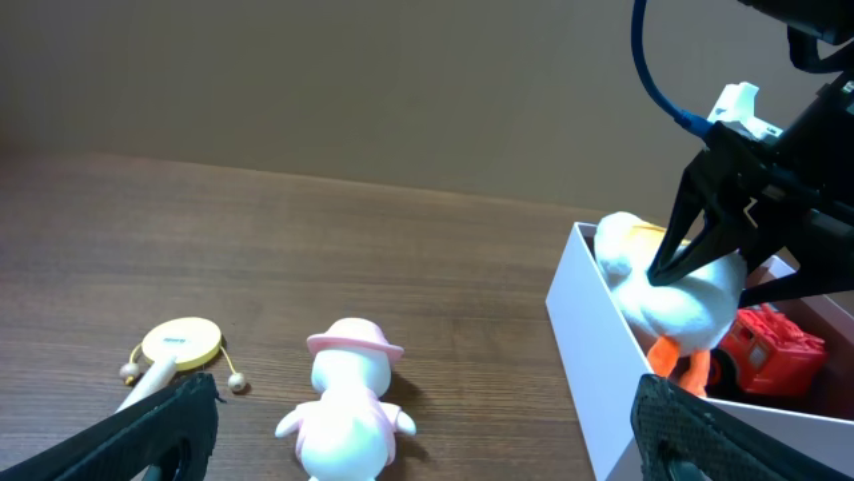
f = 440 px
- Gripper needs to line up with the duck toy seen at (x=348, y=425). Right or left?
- Left
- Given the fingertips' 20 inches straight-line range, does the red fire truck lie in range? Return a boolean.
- True
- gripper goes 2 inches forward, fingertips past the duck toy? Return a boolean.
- False
